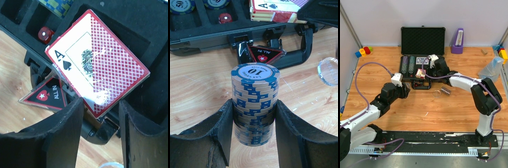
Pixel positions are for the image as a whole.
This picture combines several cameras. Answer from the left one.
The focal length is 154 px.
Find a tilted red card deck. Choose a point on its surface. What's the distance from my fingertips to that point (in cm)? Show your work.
Where the fingertips would meet: pixel (100, 101), depth: about 14.9 cm
Tilted red card deck: pixel (99, 66), depth: about 14.4 cm
Ahead = object depth - fingertip depth = 14.4 - 14.9 = -0.5 cm
Right of the fingertips: about 0.0 cm
Down from the fingertips: about -3.4 cm
Distance = sqrt(ahead^2 + right^2 + down^2) = sqrt((-0.5)^2 + 0.0^2 + (-3.4)^2) = 3.4 cm
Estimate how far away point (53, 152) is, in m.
0.07
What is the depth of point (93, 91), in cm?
14.3
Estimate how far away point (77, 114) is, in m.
0.12
